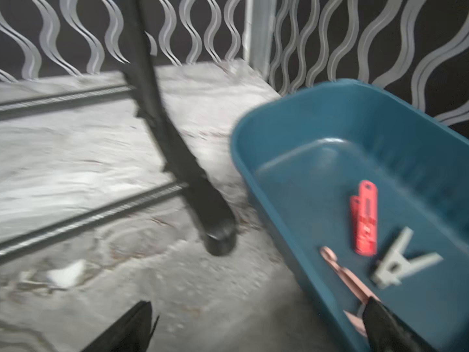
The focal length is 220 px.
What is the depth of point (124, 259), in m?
0.17
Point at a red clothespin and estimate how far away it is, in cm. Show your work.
Position in the image: (364, 203)
Edge pixels: (363, 180), (363, 255)
Size in pixels = 255 − 180 = 75 px
Actual size ≈ 6.2 cm
Distance from the camera = focal length × actual size ÷ size in pixels = 220 × 6.2 ÷ 75 = 18.2 cm
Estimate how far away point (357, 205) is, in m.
0.20
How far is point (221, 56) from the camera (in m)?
0.48
